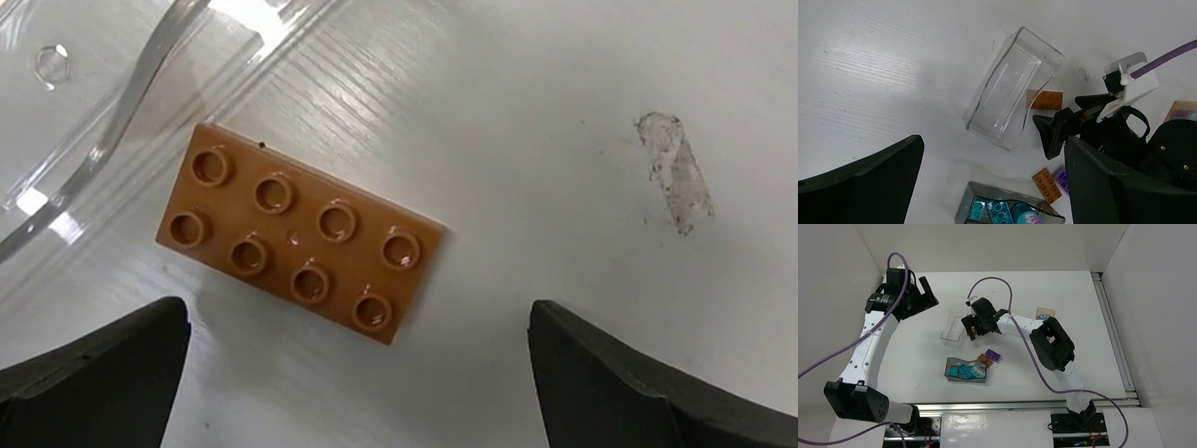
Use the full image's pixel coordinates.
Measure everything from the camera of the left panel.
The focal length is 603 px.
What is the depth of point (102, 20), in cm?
14.5
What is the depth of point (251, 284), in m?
0.155
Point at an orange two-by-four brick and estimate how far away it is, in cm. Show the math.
Pixel: (301, 251)
Edges: (176, 179), (421, 287)
Size in the image = √((421 − 176)² + (287 − 179)²) = 268 px
Real size ≈ 6.5 cm
Depth = focal length × real size / size in the image = 603 × 6.5 / 268 = 14.6 cm
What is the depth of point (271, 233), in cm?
14.5
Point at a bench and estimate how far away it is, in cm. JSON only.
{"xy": [566, 26], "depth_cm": 13.6}
